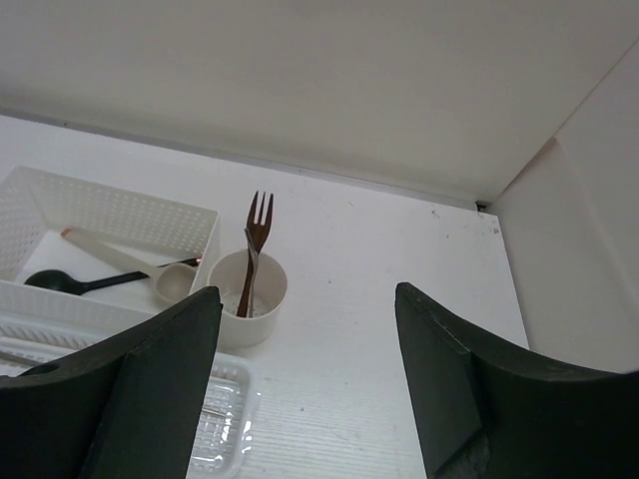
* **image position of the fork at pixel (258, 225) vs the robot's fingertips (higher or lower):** higher
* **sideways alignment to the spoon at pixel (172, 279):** left by 154 mm
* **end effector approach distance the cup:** 96 mm
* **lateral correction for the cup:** left
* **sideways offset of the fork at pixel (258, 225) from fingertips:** left by 55 mm
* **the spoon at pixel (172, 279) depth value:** 421 mm
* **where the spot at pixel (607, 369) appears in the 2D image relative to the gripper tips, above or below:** below
